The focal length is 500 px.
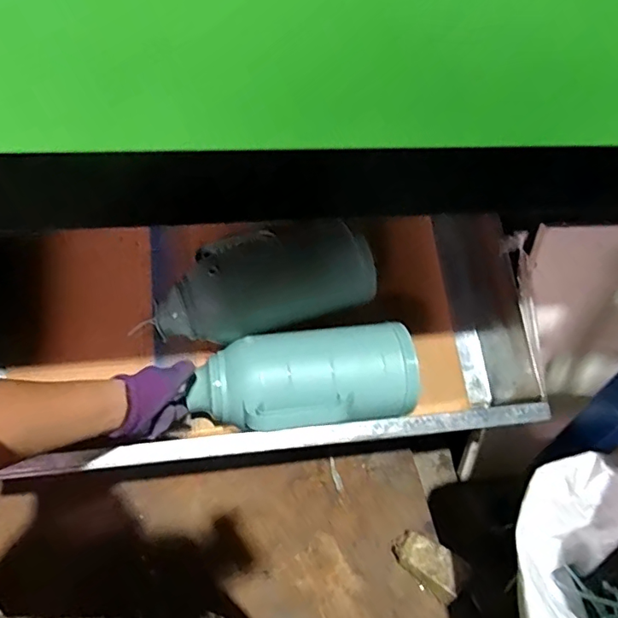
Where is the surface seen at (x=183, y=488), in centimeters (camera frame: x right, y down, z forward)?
(-22.8, 32.8, 91.7)

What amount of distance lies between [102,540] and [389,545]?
1.617 feet

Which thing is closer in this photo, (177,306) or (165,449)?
(165,449)

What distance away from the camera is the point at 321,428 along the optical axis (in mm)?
714

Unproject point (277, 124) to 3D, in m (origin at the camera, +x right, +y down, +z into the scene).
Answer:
(-0.032, -0.191, 0.519)

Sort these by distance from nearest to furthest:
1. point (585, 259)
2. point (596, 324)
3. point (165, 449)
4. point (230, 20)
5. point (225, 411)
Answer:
point (230, 20), point (165, 449), point (225, 411), point (585, 259), point (596, 324)

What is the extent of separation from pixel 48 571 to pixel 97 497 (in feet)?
0.42

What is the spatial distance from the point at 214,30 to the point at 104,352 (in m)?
0.65

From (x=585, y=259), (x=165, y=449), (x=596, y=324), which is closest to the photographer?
(x=165, y=449)

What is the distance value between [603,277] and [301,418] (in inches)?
23.02

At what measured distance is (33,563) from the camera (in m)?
0.82

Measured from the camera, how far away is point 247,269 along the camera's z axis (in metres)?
0.81

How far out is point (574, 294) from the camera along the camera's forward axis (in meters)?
0.88

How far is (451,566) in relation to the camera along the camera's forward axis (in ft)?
2.70

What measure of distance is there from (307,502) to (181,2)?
802 millimetres

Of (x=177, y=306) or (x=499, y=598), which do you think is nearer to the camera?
(x=177, y=306)

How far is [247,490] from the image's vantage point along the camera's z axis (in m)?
0.93

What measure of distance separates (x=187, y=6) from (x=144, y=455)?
0.53 m

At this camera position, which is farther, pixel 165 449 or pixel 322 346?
pixel 322 346

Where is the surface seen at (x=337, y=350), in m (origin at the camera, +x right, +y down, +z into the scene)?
(0.045, 0.066, 0.796)

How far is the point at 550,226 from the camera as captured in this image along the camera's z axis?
778mm

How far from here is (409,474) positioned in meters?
0.97

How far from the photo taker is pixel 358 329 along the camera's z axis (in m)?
0.82
